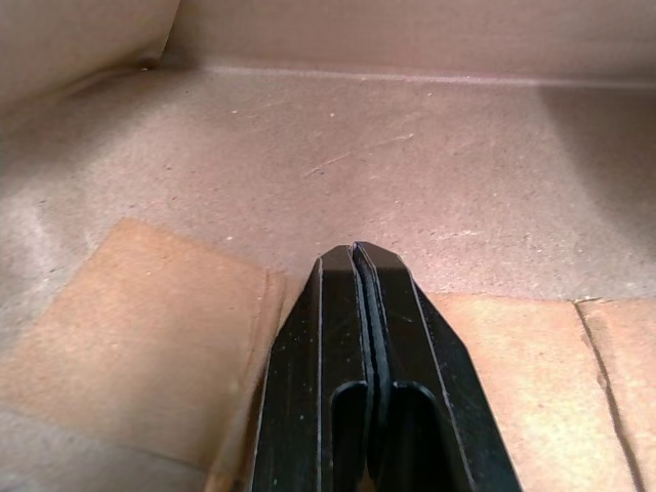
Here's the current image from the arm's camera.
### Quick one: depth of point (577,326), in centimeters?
9.5 cm, roughly.

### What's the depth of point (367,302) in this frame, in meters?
That's 0.071 m.

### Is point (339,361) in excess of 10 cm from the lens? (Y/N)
N.

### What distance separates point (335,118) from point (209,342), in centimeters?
The distance is about 8.9 cm.

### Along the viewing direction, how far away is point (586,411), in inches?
3.2 in or so.

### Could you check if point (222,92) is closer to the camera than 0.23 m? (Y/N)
Y.

